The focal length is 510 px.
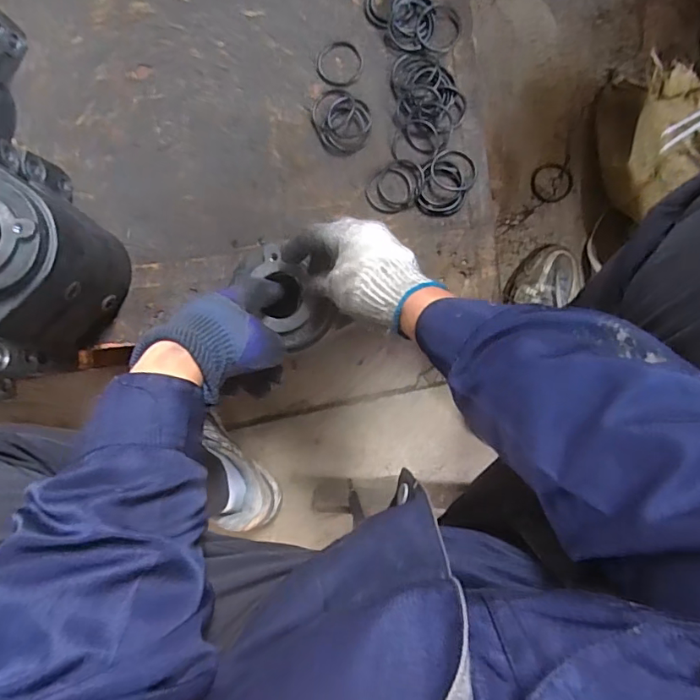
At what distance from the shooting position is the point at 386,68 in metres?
0.588

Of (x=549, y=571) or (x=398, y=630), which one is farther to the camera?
(x=549, y=571)

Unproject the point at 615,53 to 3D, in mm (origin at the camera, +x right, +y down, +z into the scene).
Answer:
(366, -409, 701)

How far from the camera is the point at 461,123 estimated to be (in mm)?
579

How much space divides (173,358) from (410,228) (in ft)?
1.125

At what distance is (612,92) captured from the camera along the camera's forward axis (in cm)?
69.0

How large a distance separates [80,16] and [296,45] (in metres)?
0.270

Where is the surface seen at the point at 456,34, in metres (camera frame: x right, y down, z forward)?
(0.123, -0.363, 0.583)

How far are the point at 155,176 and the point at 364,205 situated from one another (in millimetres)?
257

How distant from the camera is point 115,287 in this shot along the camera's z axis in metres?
0.579

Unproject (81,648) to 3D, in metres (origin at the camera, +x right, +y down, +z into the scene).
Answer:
(-0.125, 0.139, 0.236)

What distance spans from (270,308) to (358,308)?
5.00 inches

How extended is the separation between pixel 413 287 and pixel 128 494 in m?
0.234

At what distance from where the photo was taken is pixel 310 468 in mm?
719

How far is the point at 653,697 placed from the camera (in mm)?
133

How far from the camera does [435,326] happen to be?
353mm

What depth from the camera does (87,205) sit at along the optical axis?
2.033 feet

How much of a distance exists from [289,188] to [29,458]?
0.398 meters

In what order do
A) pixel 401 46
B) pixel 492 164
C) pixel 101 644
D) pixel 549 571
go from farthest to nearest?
1. pixel 492 164
2. pixel 401 46
3. pixel 549 571
4. pixel 101 644

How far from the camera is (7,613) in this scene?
0.242 metres

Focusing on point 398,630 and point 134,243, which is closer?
point 398,630

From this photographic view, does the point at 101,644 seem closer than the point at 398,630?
No

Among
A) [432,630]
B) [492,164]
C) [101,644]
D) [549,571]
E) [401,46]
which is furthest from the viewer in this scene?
[492,164]
